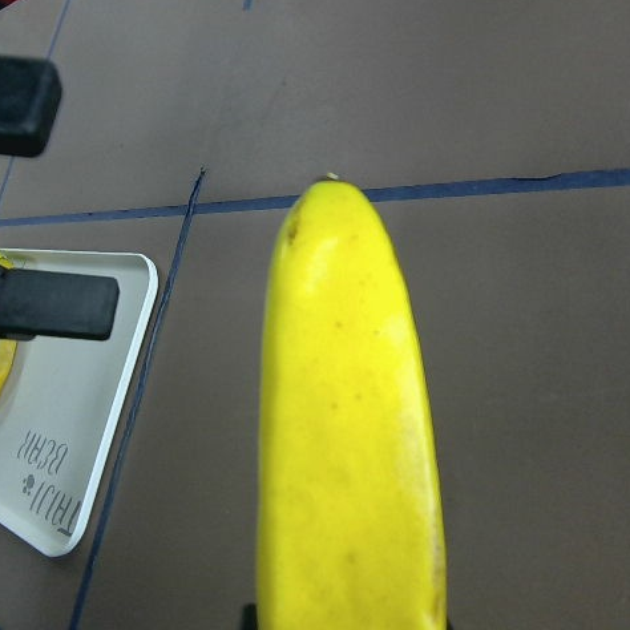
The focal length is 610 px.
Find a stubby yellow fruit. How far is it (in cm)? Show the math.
Position in the image: (351, 529)
Opposite edges: (262, 405), (428, 405)
Span in the image = 428 - 262 = 166 px
True span ≈ 3.2 cm
Distance from the camera = focal length × true span / span in the image = 610 × 3.2 / 166 = 11.8 cm
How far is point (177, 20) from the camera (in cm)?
66.5
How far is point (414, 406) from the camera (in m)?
0.116
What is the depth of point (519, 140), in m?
0.367
